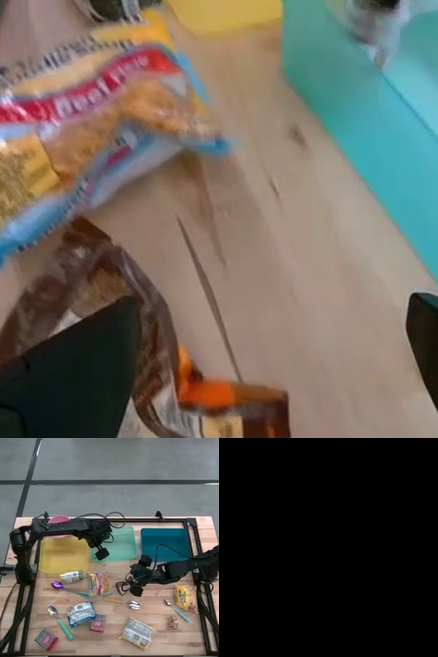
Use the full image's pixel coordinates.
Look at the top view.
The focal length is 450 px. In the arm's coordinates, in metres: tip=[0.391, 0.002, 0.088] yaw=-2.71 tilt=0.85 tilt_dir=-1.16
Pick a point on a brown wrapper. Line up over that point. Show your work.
Brown wrapper: at (152, 390)
Going straight down, the gripper lands at: (265, 383)
Gap right in the image ~ -0.041 m
Gap up in the image ~ -0.008 m
Image right, in the arm's axes = (cos(yaw), sin(yaw)) = (cos(-2.71), sin(-2.71)) = (-0.908, -0.418)
Image up, in the arm's axes = (-sin(yaw), cos(yaw)) = (0.418, -0.908)
Move = gap right * image right + gap up * image up = -0.041 * (-0.908, -0.418) + (-0.008) * (0.418, -0.908) = (0.034, 0.024) m
New position = tip + move = (0.391, 0.002) + (0.034, 0.024) = (0.425, 0.026) m
Distance to move = sqrt(0.034**2 + 0.024**2) = 0.042 m
Already lined up (within 0.02 m)? 0.042 >= 0.02, so no
